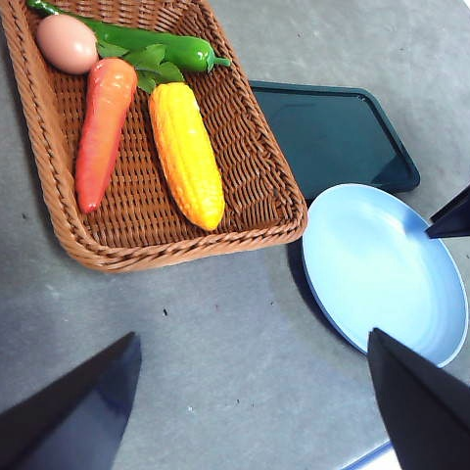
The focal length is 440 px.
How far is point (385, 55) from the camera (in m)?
0.73
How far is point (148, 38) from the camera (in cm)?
40.9
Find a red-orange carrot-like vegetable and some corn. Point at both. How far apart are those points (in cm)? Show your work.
Red-orange carrot-like vegetable: at (113, 80), depth: about 36.3 cm
Corn: at (182, 141), depth: about 35.9 cm
Gap across the image: about 7.6 cm
Depth gap = 36.3 - 35.9 = 0.4 cm
Straight-line distance = sqrt(gap across the image^2 + depth gap^2) = sqrt(7.6^2 + 0.4^2) = 7.6 cm
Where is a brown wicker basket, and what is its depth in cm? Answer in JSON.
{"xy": [138, 230], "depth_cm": 35.3}
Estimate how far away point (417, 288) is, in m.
0.48
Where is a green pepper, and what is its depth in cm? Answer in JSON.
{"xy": [191, 53], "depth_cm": 41.5}
